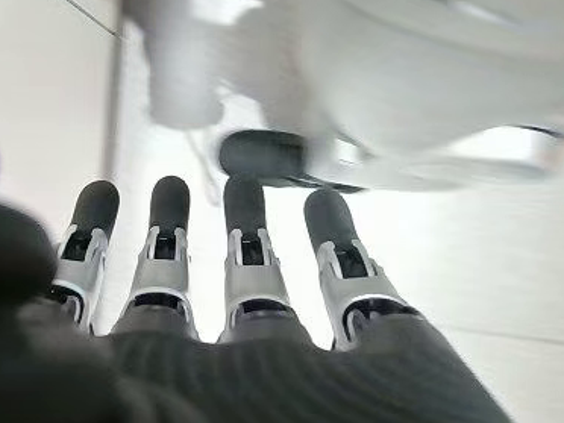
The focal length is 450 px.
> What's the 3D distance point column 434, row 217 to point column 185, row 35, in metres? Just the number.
0.349
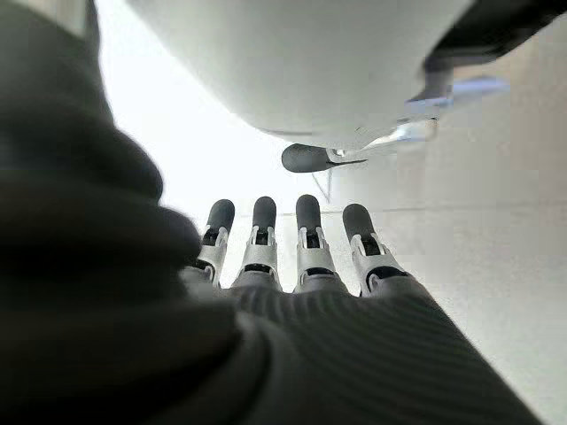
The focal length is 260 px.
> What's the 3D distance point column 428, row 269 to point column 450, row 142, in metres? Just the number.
0.193
